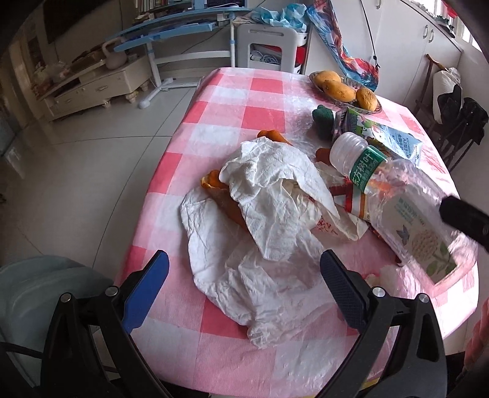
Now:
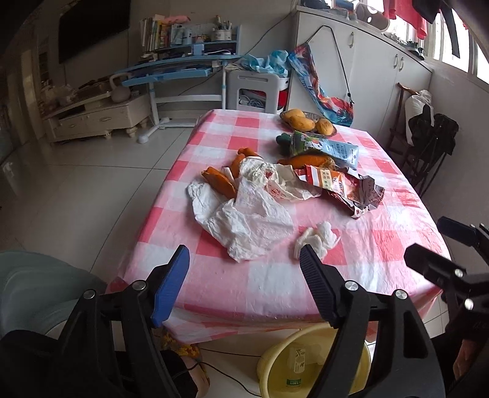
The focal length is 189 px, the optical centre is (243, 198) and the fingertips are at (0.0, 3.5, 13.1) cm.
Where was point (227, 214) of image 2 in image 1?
[247, 284]
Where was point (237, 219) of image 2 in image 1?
[262, 293]
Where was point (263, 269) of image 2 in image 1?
[295, 351]
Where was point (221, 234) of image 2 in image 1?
[238, 312]
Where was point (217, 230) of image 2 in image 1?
[232, 306]
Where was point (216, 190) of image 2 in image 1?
[226, 215]
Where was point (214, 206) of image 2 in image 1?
[223, 247]
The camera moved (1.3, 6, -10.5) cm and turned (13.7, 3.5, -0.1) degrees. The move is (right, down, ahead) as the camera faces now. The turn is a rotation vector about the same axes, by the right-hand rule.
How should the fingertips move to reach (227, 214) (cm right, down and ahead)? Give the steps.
Same point in image 1: (247, 284)
Lens distortion: small
Corrected for the turn = (247, 284) rotated by (-13.7, -3.5, 0.1) degrees = (235, 347)
Disparity in y = 347 - 214 = 133 px
Pixels from centre = 347 - 198 = 149 px
Depth = (focal length * move down - pixels from centre * move ahead) / disparity = (189 * 6 - 149 * (-10.5)) / 133 = (1134 - (-1564.5)) / 133 = 2698.5 / 133 = 20.3 cm
Right of the camera = (x - centre x) * depth / focal length = (227 - 243) * 20.3 / 189 = -1.7 cm
Down from the camera = (y - centre y) * depth / focal length = (214 - 198) * 20.3 / 189 = 1.7 cm
From the fingertips = (right, down, depth) - fingertips = (-1.7, 1.7, 20.3) - (0.0, 3.5, 13.1) = (-1.7, -1.8, 7.2) cm
Would the fingertips close on that exact spot? no
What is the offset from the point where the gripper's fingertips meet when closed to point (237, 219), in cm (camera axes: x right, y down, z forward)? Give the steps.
Same point in image 1: (262, 293)
Lens distortion: small
Corrected for the turn = (262, 293) rotated by (-13.7, -3.5, 0.1) degrees = (252, 358)
Disparity in y = 358 - 219 = 139 px
Pixels from centre = 358 - 198 = 160 px
Depth = (focal length * move down - pixels from centre * move ahead) / disparity = (189 * 6 - 160 * (-10.5)) / 139 = (1134 - (-1680)) / 139 = 2814 / 139 = 20.2 cm
Right of the camera = (x - centre x) * depth / focal length = (237 - 243) * 20.2 / 189 = -0.6 cm
Down from the camera = (y - centre y) * depth / focal length = (219 - 198) * 20.2 / 189 = 2.2 cm
From the fingertips = (right, down, depth) - fingertips = (-0.6, 2.2, 20.2) - (0.0, 3.5, 13.1) = (-0.6, -1.3, 7.1) cm
Would the fingertips close on that exact spot? no
